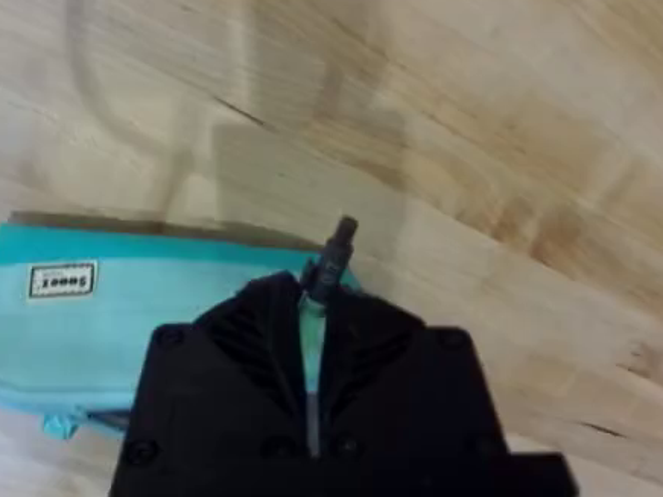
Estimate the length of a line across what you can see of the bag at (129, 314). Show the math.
Real size ≈ 10.4 cm
Edges: (120, 431), (136, 234)
Apparent size = √((136 - 120)² + (431 - 234)²) = 198 px
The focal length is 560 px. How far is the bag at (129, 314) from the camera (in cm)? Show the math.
Depth = focal length · real size / apparent size = 560 · 10.4 / 198 = 29.4 cm
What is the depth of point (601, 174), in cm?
35.8
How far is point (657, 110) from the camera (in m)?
0.343
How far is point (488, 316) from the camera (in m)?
0.401
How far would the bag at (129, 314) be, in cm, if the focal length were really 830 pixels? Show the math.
Depth = focal length · real size / apparent size = 830 · 10.4 / 198 = 43.6 cm
